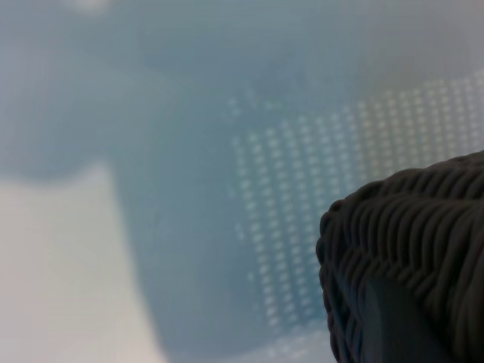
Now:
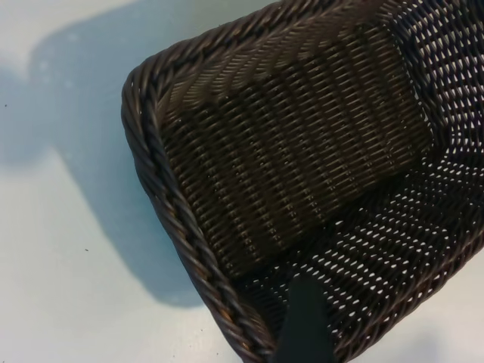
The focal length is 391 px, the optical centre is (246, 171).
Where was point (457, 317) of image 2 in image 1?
out of view
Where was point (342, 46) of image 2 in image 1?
out of view
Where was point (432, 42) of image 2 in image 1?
out of view
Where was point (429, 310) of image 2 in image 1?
out of view
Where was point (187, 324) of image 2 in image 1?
out of view
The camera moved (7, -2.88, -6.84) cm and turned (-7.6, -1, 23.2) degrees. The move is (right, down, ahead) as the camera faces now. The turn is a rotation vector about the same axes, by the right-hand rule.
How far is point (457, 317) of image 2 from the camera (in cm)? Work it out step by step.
In image 1: out of view, so can't triangulate
Depth by eye ≈ 23.7 cm
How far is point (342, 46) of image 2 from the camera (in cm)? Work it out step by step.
In image 1: out of view, so can't triangulate
Depth by eye ≈ 18.3 cm
